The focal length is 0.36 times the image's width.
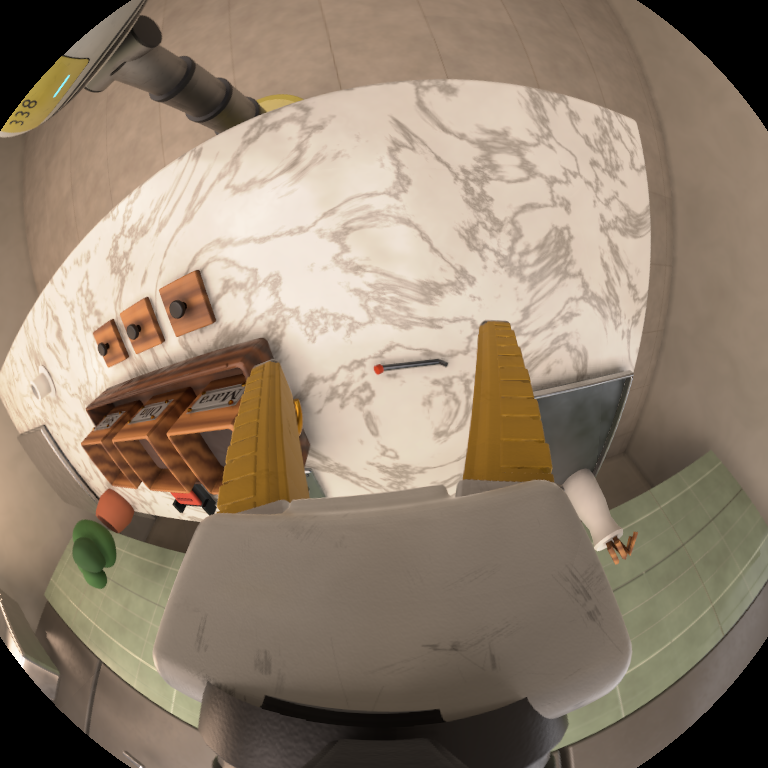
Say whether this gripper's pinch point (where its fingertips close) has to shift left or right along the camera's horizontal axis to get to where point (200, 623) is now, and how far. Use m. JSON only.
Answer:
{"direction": "left", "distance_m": 0.030}

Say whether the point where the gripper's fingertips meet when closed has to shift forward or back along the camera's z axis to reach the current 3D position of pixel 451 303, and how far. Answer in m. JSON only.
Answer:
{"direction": "forward", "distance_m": 0.291}

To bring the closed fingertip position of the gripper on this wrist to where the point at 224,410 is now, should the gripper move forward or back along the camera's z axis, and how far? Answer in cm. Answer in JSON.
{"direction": "forward", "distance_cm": 22.1}

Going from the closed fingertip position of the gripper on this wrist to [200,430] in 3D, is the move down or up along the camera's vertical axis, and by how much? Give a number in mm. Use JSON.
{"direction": "down", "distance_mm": 86}

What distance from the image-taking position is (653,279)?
3.888ft

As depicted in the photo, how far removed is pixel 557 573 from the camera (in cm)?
2.9

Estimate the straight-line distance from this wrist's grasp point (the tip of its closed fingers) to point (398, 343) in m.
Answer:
0.335

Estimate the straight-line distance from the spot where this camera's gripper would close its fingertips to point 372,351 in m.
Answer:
0.340

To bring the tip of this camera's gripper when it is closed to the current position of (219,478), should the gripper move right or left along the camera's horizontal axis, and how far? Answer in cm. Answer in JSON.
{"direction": "left", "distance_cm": 33.0}

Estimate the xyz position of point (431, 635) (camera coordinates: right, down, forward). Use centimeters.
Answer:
(0.7, 3.5, 2.7)

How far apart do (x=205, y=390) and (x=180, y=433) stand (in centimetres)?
13.7

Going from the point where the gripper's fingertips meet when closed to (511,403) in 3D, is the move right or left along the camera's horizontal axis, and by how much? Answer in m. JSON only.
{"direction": "right", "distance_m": 0.044}

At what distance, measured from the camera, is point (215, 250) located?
39.3cm

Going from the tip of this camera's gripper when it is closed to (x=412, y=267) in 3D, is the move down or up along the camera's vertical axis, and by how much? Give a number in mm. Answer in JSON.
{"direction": "up", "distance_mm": 176}

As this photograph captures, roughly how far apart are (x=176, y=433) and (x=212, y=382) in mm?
167

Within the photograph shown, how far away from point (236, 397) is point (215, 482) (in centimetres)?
20.1

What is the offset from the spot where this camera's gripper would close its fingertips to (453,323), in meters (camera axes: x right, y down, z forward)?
(0.127, -0.093, 0.310)

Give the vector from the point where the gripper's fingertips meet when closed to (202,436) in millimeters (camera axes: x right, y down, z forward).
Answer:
(-333, 112, 262)

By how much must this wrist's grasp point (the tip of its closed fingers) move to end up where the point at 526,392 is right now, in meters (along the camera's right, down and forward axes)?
(0.051, 0.018, -0.082)

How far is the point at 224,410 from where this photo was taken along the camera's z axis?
38.9 cm
